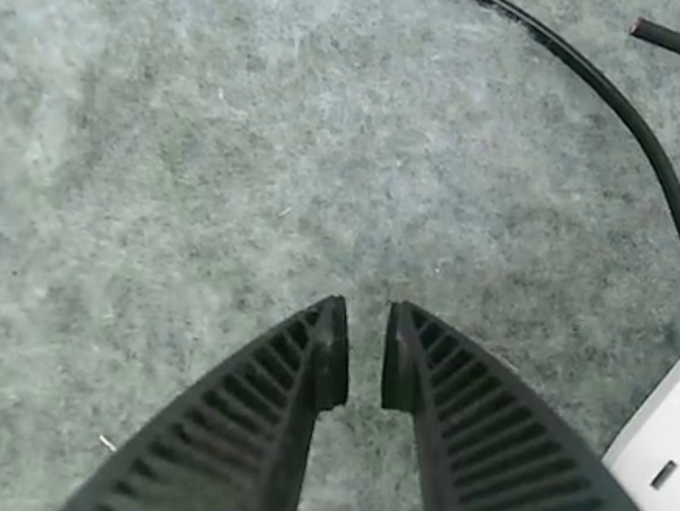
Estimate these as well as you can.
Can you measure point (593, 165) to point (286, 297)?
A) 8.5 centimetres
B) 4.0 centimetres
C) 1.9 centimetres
A
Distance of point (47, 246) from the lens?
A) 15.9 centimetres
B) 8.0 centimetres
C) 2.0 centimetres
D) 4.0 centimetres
A
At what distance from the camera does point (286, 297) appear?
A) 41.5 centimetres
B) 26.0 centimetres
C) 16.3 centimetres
C
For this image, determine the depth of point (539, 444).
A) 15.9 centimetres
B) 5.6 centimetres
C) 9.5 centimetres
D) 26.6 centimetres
C
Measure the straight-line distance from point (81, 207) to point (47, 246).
1.1 centimetres
